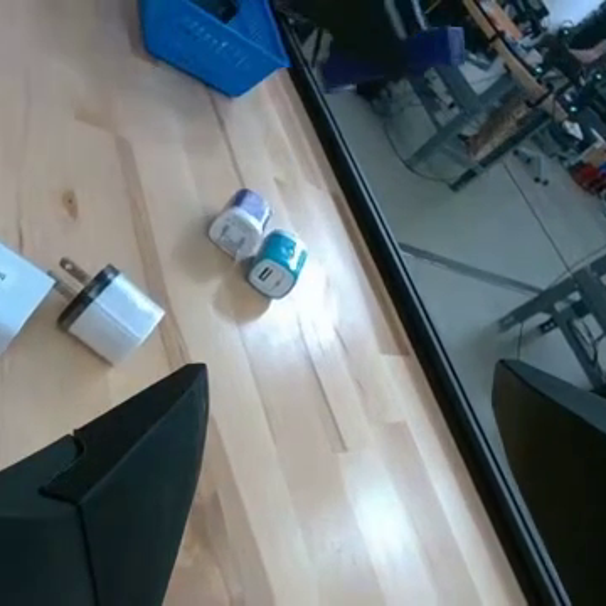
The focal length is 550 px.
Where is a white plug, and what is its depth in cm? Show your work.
Location: (111, 317)
Endpoints: (72, 334), (123, 275)
Size in the image = √((123 − 72)² + (334 − 275)²) = 78 px
Actual size ≈ 3.4 cm
Depth = focal length × actual size / size in the image = 550 × 3.4 / 78 = 24.0 cm
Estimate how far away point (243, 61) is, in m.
0.443
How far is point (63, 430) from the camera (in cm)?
22.4
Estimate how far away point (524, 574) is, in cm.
37.9
